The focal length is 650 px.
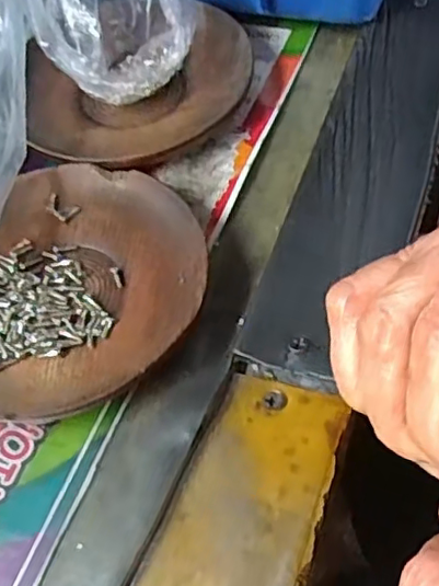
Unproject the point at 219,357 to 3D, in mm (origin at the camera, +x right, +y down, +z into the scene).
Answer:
(0, 25, 243)

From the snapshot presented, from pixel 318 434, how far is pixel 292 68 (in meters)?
0.197

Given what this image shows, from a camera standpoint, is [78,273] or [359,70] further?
[359,70]

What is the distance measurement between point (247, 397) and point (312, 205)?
86 millimetres

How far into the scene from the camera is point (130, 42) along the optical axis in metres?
0.340

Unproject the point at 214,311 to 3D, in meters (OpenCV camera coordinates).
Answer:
(-0.002, 0.008, 0.257)

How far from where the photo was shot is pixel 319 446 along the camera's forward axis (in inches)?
8.64

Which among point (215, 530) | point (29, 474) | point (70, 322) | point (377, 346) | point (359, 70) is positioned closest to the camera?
point (377, 346)

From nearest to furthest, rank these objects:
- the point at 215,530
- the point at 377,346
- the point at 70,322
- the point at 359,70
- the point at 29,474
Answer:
the point at 377,346, the point at 215,530, the point at 29,474, the point at 70,322, the point at 359,70

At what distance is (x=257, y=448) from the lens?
22.3cm

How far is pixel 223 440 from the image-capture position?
0.738ft

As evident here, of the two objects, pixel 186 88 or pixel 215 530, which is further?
pixel 186 88

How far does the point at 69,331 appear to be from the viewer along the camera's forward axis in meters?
0.252

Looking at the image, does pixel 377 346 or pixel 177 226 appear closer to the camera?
pixel 377 346

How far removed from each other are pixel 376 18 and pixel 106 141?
0.472 feet

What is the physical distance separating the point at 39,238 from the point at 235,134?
10.0 centimetres

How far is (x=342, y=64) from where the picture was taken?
0.338 metres

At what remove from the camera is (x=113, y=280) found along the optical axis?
0.266 metres

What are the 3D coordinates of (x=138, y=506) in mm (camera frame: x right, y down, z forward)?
(-26, 70, 213)

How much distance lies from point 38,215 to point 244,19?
0.507 ft

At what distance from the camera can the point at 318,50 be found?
33.9cm

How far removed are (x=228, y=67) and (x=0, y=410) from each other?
7.62 inches

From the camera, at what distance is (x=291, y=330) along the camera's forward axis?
0.795 feet
